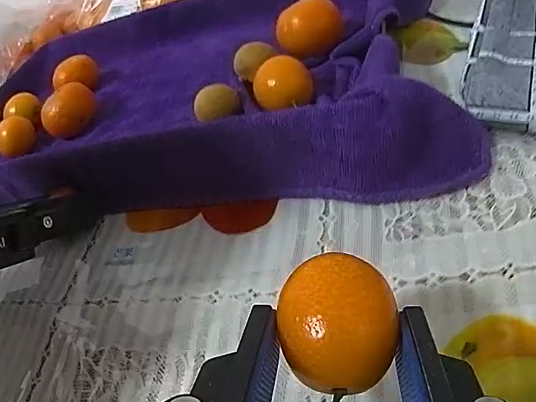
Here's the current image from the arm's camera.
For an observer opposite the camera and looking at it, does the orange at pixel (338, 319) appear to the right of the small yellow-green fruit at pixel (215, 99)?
No
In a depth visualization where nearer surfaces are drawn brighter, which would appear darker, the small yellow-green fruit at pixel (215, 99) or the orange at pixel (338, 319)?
The small yellow-green fruit
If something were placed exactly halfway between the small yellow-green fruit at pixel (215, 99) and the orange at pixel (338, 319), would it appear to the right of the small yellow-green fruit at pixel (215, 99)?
Yes
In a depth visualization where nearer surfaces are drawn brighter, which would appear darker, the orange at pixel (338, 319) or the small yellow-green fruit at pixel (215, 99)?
The small yellow-green fruit
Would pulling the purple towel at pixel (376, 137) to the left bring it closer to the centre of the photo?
Yes
